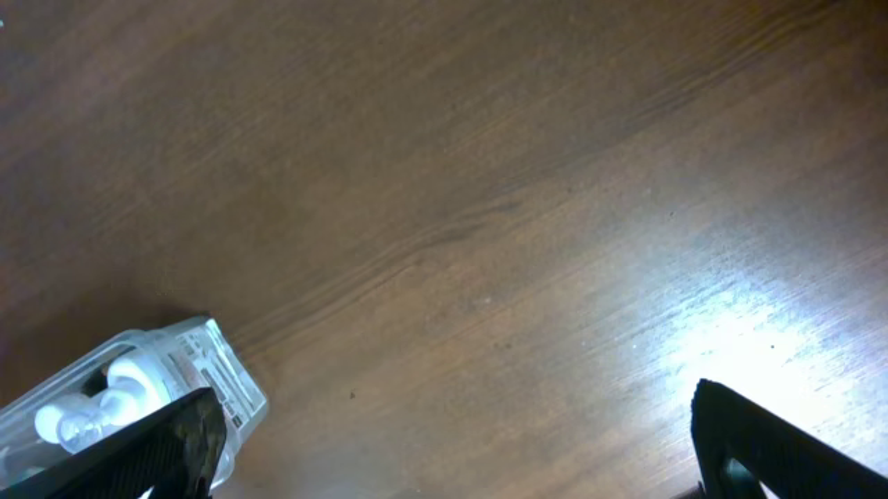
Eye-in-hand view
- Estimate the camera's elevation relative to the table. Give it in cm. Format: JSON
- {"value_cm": 39.0}
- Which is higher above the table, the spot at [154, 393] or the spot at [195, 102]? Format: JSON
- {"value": "spot at [154, 393]"}
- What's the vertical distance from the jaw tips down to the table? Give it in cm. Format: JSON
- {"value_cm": 30.0}
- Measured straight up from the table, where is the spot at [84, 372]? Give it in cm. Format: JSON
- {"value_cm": 9.1}
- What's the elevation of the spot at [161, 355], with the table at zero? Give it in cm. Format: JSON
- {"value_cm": 8.7}
